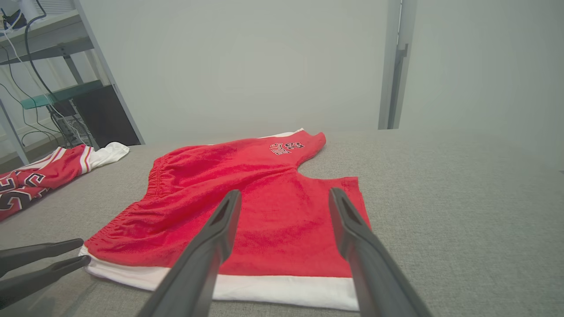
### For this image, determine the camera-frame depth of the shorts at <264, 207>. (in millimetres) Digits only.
265

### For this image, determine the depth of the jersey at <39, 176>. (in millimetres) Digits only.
370

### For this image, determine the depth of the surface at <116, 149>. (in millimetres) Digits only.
506

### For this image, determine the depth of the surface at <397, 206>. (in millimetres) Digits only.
245

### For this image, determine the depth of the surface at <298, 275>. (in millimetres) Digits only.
189

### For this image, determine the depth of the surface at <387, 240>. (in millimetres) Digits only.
210

